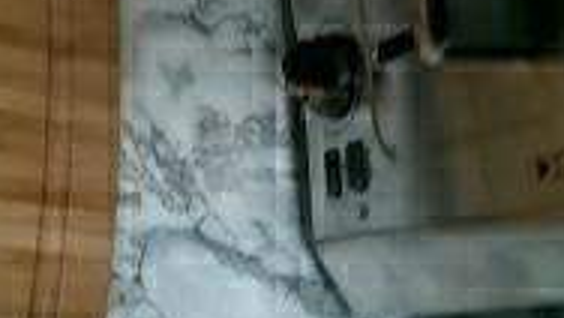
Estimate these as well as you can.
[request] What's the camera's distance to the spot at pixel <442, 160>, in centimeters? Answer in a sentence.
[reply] Looking through the camera, the spot at pixel <442, 160> is about 26.1 cm away.
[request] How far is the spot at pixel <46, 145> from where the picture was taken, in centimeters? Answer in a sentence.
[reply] Looking through the camera, the spot at pixel <46, 145> is about 30.1 cm away.
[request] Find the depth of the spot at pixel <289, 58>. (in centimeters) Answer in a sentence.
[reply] In camera coordinates, the spot at pixel <289, 58> has a depth of 30.7 cm.
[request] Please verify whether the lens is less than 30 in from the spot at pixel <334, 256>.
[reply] Yes.
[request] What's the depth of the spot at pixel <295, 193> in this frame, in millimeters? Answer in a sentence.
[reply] The spot at pixel <295, 193> sits 358 mm from the camera.
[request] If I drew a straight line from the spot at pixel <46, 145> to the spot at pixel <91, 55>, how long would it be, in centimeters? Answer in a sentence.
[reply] The spot at pixel <91, 55> lies at a distance from the spot at pixel <46, 145> of about 3.5 cm.
